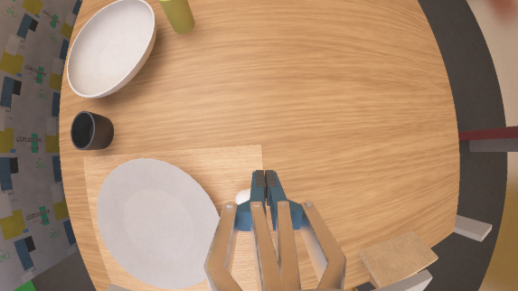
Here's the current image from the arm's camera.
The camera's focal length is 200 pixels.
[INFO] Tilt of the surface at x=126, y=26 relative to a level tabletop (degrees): 25
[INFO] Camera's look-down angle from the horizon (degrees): 85
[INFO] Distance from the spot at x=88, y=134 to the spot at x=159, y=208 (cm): 17.0
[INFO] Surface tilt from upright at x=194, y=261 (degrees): 67
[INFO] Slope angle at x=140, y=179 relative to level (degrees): 23
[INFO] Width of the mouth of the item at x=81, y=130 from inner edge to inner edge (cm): 5.0
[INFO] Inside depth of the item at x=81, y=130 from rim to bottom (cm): 4.2
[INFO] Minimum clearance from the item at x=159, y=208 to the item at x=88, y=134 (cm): 4.2
